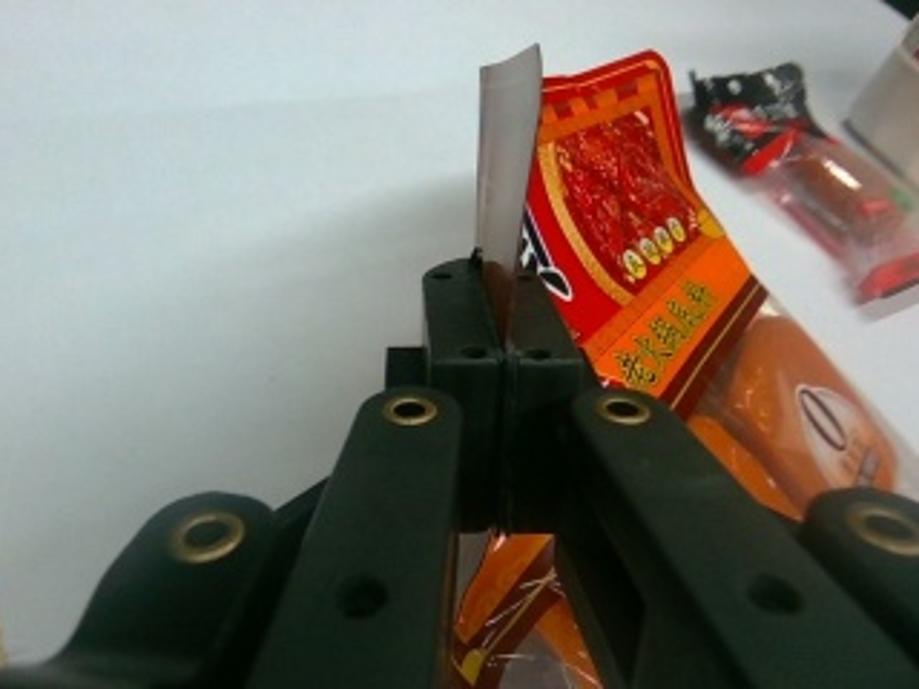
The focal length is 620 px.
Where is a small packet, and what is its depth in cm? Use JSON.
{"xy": [865, 219], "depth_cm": 29.2}
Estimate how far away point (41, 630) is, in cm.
12.6
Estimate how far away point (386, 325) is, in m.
0.197
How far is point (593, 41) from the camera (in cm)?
36.5
